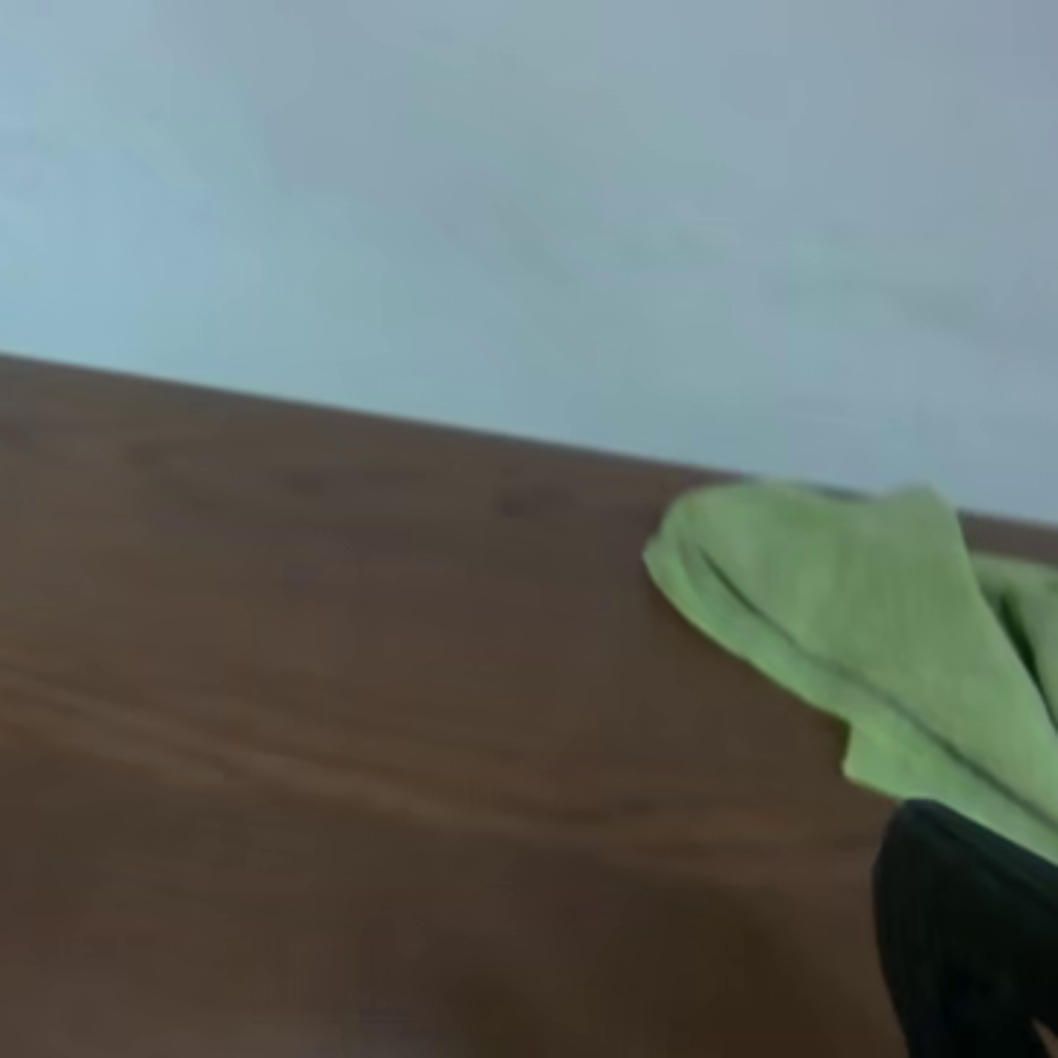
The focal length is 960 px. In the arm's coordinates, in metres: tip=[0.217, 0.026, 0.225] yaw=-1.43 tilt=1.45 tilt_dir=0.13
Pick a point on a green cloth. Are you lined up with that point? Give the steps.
Green cloth: at (1021, 700)
Where the gripper would land if lowered straight down: below the picture
Offset right in the picture: about 0.285 m
Offset up in the picture: about 0.256 m
Picture right, in the arm's axes = (cos(yaw), sin(yaw)) = (cos(-1.43), sin(-1.43)) = (0.140, -0.990)
Picture up, in the arm's axes = (-sin(yaw), cos(yaw)) = (0.990, 0.140)
Move = offset right * picture right + offset up * picture up = 0.285 * (0.140, -0.990) + 0.256 * (0.990, 0.140) = (0.293, -0.246) m
New position = tip + move = (0.217, 0.026) + (0.293, -0.246) = (0.510, -0.220) m
Length of the move = sqrt(0.293^2 + (-0.246)^2) = 0.383 m
Lined up (within 0.02 m)? 0.383 >= 0.02, so no
